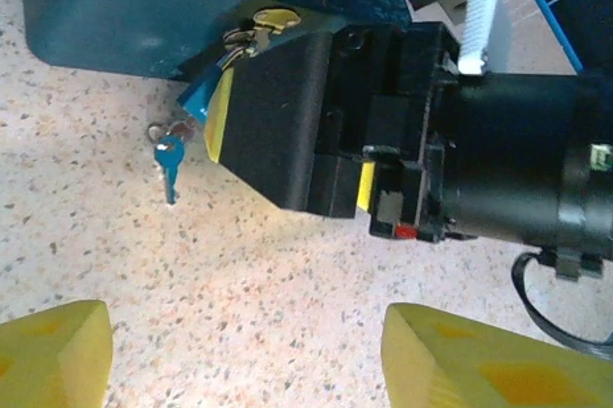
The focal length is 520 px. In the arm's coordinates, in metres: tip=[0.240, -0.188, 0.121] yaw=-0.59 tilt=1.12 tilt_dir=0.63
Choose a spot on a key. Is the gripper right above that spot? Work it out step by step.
Key: at (169, 152)
Spot straight below the gripper: (56, 378)
Gap right in the picture ≈ 0.030 m
Gap up in the picture ≈ 0.094 m
Picture right, in the arm's axes = (cos(yaw), sin(yaw)) = (cos(-0.59), sin(-0.59)) = (0.831, -0.556)
Picture up, in the arm's axes = (-sin(yaw), cos(yaw)) = (0.556, 0.831)
Move = gap right * picture right + gap up * picture up = 0.030 * (0.831, -0.556) + 0.094 * (0.556, 0.831) = (0.077, 0.061) m
Target = tip + move = (0.240, -0.188) + (0.077, 0.061) = (0.317, -0.127) m
Length of the move = sqrt(0.077^2 + 0.061^2) = 0.098 m
Lined up (within 0.02 m)? 0.098 >= 0.02, so no
